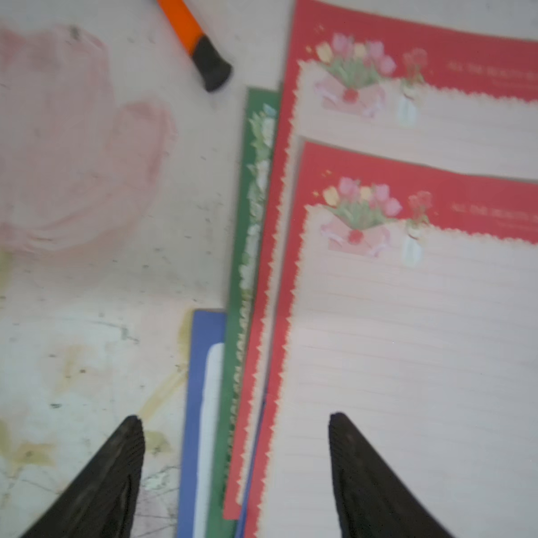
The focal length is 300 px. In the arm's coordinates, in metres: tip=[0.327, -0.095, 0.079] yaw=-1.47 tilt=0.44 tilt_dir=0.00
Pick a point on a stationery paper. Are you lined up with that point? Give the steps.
Stationery paper: at (458, 284)
Where the gripper would land: (230, 361)
Error right in the picture ≈ 0.119 m
Error up in the picture ≈ 0.036 m
Picture right, in the arm's axes = (cos(yaw), sin(yaw)) = (cos(-1.47), sin(-1.47)) = (0.101, -0.995)
Picture up, in the arm's axes = (-sin(yaw), cos(yaw)) = (0.995, 0.101)
Move = error right × picture right + error up × picture up = 0.119 × (0.101, -0.995) + 0.036 × (0.995, 0.101) = (0.048, -0.115) m
Target = tip + move = (0.327, -0.095) + (0.048, -0.115) = (0.375, -0.210) m
Length of the move = √(0.048² + (-0.115)²) = 0.125 m
Lined up (within 0.02 m)? 0.125 ≥ 0.02, so no
